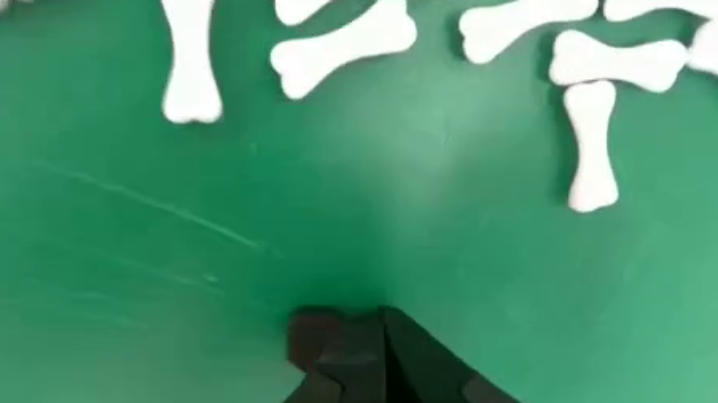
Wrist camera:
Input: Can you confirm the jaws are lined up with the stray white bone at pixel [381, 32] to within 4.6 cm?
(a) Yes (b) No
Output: (b) No
